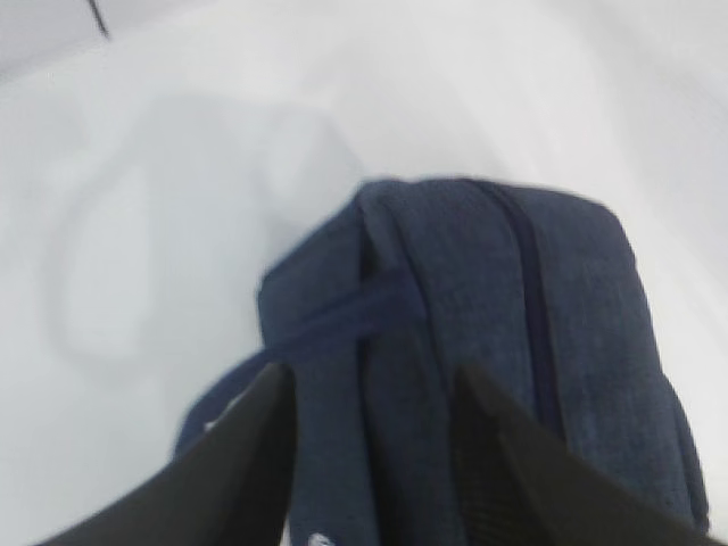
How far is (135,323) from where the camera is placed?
0.332m

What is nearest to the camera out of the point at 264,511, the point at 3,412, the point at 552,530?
the point at 552,530

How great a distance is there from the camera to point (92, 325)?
0.327 m

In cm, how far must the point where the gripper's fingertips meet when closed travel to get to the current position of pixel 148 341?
24.8

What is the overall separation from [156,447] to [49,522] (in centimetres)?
6.3

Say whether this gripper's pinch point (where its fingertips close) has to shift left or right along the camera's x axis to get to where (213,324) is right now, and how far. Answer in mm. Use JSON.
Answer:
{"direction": "left", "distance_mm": 94}

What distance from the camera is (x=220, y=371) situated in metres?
0.337

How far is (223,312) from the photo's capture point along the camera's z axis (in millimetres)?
345

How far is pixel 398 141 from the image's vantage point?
40.2cm

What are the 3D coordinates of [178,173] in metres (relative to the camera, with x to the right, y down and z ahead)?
(-0.119, -0.052, 0.360)

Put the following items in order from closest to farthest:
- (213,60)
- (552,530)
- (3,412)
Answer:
1. (552,530)
2. (3,412)
3. (213,60)

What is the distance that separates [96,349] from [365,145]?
0.216m

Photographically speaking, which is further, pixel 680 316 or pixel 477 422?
pixel 680 316

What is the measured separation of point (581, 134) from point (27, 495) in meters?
0.436

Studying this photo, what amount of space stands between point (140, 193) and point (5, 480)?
0.174 metres

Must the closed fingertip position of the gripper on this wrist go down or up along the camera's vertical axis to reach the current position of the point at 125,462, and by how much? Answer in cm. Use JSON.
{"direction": "down", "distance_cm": 8.4}

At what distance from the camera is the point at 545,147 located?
1.407 feet

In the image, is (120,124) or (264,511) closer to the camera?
(264,511)

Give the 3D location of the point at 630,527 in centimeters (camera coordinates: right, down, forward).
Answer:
(3.0, 3.1, 6.4)

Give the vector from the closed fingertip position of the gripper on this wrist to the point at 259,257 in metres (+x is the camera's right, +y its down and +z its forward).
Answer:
(-0.069, -0.030, 0.238)

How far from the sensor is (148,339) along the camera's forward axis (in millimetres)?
332

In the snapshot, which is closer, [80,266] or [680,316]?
[80,266]

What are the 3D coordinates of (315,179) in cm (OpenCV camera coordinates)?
(-3.3, -5.1, 38.1)

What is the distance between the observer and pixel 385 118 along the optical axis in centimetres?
40.4

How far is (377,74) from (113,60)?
17.8 centimetres

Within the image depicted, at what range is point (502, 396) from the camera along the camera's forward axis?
0.330 ft

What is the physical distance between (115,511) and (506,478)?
5.2cm
